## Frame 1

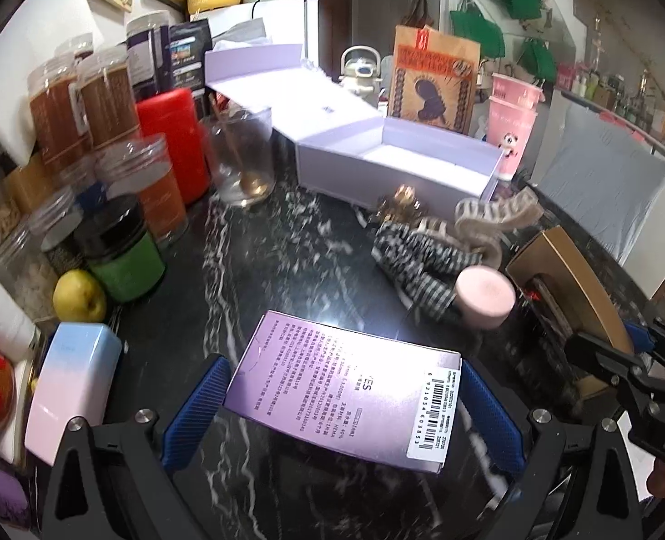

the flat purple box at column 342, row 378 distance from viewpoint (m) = 0.102
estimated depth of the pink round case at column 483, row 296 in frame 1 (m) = 0.181
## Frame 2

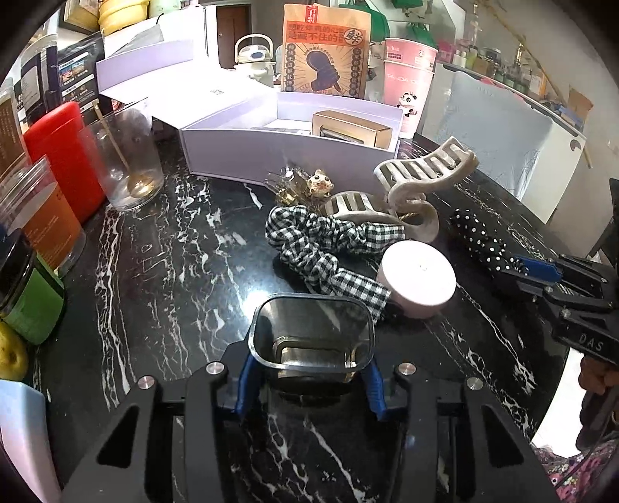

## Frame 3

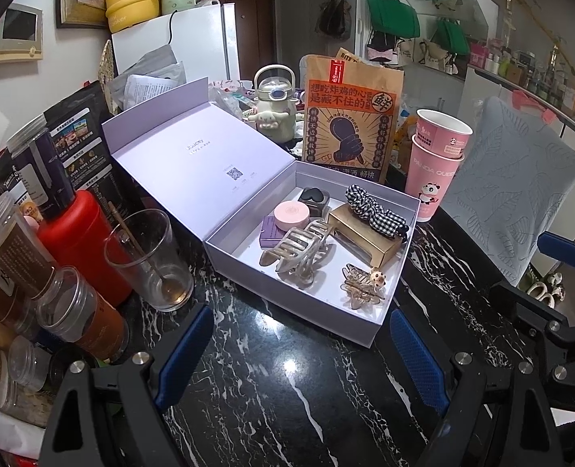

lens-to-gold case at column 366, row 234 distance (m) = 0.308
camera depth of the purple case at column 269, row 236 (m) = 0.343
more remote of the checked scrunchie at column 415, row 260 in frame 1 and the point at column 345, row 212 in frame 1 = point at column 345, row 212 in frame 1
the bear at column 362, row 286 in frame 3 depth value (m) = 0.269
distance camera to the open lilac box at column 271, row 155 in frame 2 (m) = 0.193
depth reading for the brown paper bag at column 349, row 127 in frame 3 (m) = 0.362
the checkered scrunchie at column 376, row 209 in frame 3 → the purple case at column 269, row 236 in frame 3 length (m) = 0.148
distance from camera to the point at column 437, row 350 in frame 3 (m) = 0.070
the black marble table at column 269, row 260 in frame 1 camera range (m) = 0.245
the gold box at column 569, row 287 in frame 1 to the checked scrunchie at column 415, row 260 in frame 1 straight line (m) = 0.121
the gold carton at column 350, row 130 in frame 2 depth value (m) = 0.254
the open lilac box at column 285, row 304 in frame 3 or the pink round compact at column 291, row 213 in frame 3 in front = open lilac box
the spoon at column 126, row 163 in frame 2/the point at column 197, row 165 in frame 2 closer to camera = spoon at column 126, row 163 in frame 2
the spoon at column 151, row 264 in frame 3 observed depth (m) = 0.221
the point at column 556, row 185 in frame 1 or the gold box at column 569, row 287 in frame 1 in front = gold box at column 569, row 287 in frame 1
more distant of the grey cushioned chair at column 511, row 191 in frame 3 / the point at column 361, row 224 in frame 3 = grey cushioned chair at column 511, row 191 in frame 3
